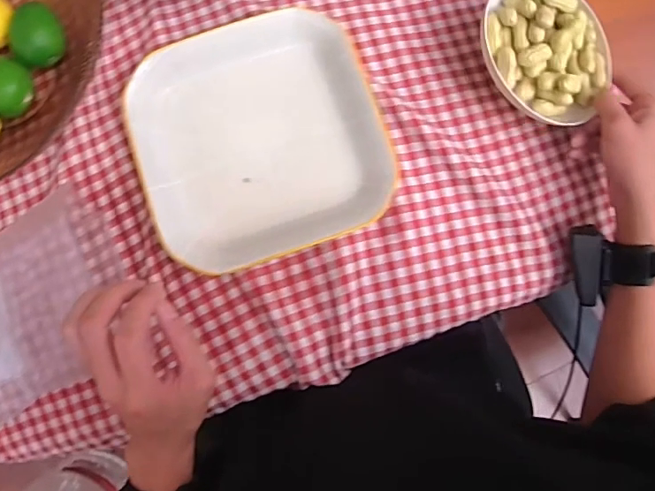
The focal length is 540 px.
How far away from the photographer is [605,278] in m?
0.44

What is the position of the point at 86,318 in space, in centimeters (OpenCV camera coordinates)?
(-15.0, 4.8, 31.6)

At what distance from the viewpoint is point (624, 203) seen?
0.42m

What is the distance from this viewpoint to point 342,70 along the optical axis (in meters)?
0.45

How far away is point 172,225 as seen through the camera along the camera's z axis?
1.410 ft

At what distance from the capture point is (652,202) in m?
0.40

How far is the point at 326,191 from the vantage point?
460mm

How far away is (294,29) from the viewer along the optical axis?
44.6 centimetres

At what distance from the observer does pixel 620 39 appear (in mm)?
504

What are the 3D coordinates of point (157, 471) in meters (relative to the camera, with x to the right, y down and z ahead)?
(-0.121, 0.166, 0.357)

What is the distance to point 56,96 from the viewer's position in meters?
0.45
